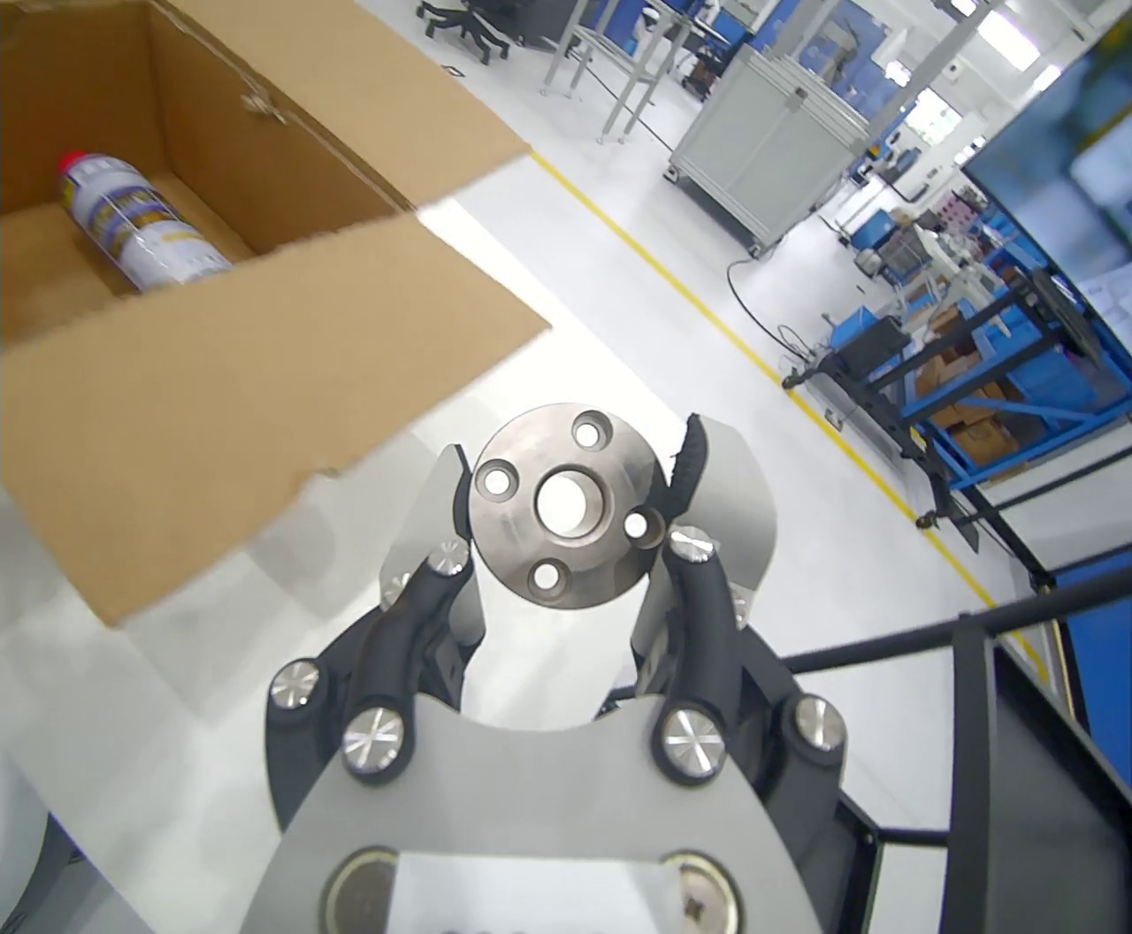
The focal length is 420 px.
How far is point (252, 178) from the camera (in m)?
0.322
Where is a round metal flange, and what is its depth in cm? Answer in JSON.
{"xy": [587, 562], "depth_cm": 10.7}
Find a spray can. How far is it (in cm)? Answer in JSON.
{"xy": [108, 195], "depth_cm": 28.0}
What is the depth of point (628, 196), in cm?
254.8
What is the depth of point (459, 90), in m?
0.316
